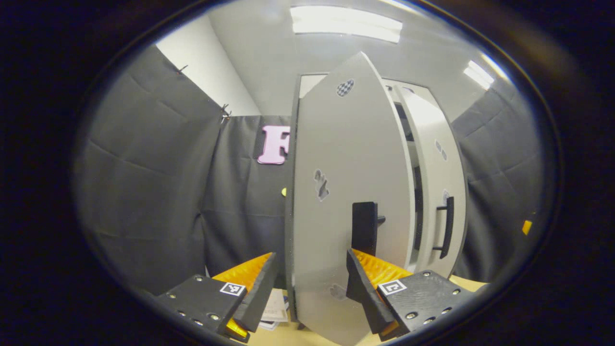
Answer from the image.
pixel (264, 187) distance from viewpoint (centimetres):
90
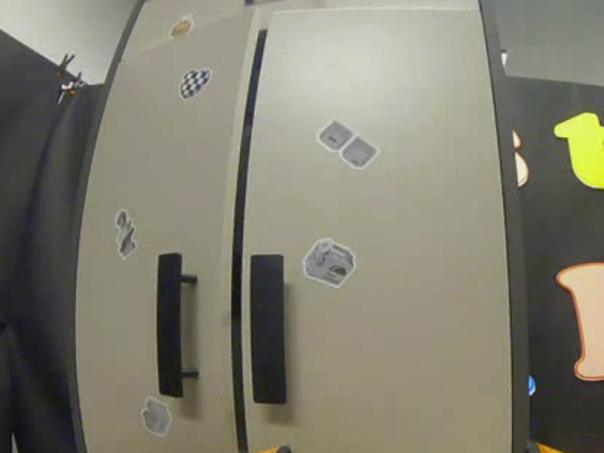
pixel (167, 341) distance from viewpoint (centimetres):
45
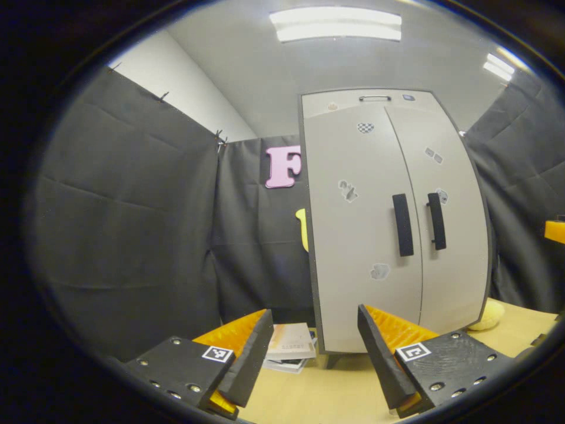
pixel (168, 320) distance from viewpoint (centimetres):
62
